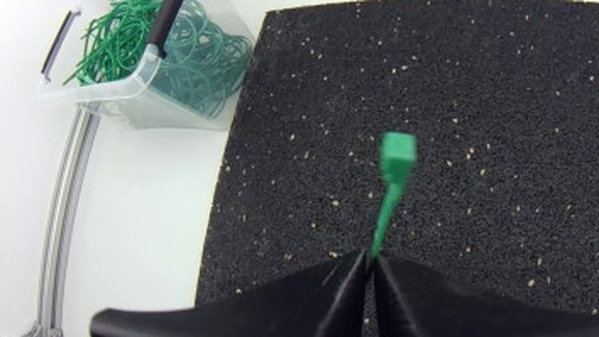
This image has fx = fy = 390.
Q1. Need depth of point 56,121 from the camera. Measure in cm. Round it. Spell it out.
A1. Sixty-one centimetres.

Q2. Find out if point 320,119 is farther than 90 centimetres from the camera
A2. No.

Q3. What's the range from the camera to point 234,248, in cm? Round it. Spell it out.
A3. Forty-two centimetres.

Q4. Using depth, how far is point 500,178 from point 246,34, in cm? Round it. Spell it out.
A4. Thirty-six centimetres.

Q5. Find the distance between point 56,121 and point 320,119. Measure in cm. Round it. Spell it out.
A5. Fifty-two centimetres.

